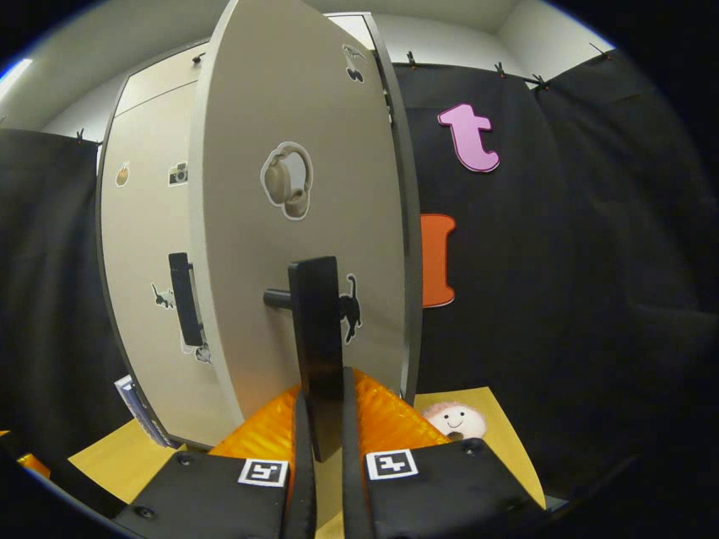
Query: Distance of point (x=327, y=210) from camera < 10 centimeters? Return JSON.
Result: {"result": false}
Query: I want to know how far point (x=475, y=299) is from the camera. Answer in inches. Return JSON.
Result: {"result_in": 24.2}
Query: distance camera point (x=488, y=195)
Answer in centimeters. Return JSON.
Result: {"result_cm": 58.1}
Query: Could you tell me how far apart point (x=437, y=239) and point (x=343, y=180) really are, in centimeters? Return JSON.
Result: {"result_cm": 47.5}
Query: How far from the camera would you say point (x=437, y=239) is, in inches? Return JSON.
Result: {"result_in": 23.3}
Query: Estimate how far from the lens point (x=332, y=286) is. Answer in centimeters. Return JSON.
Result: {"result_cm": 11.6}
